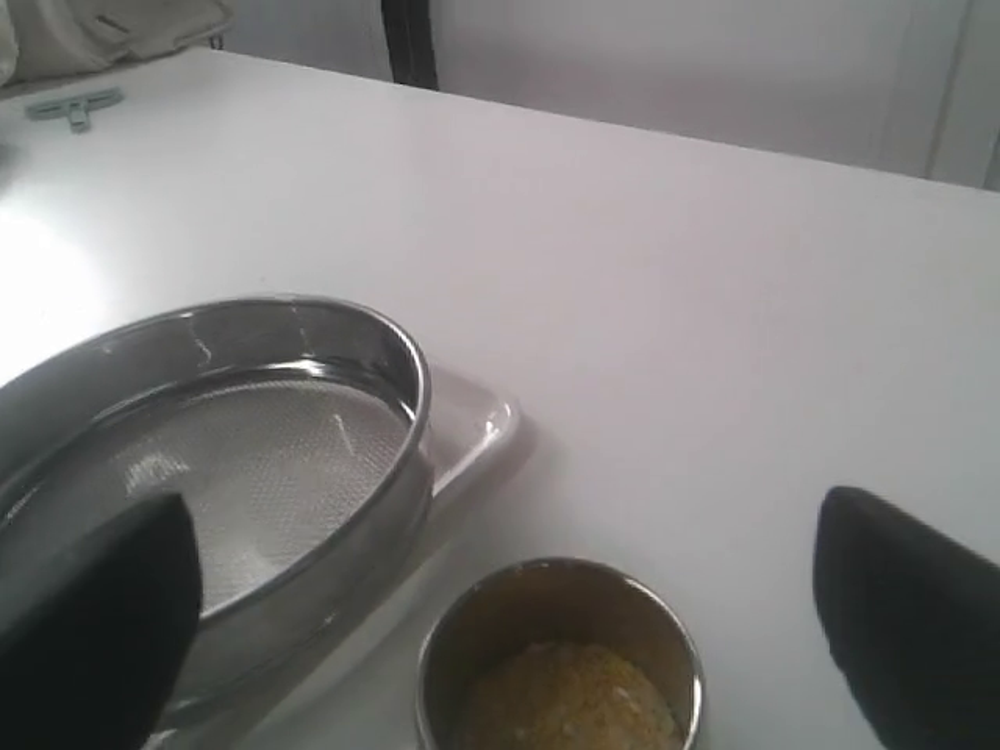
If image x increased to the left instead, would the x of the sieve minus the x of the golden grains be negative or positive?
positive
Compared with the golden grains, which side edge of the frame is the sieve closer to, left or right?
left
